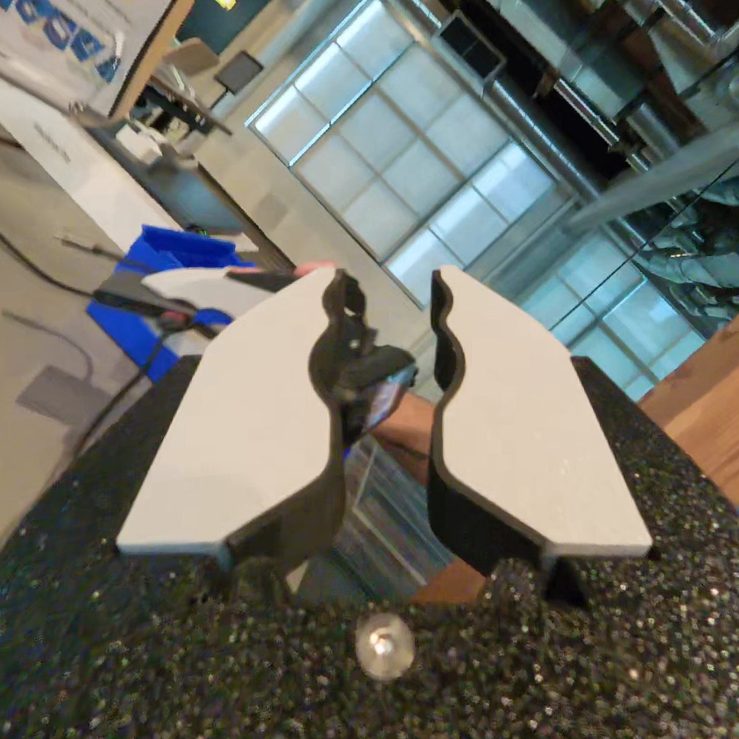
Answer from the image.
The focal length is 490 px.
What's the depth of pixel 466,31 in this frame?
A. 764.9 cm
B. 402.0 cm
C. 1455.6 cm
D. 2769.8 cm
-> B
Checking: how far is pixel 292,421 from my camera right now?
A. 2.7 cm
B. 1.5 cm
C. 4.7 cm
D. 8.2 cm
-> D
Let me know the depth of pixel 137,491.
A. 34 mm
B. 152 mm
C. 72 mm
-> C
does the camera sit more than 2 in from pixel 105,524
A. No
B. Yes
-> B
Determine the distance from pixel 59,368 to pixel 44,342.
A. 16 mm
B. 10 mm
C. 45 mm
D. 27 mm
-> D
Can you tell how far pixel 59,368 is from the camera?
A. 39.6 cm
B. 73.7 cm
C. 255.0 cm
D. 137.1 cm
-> A
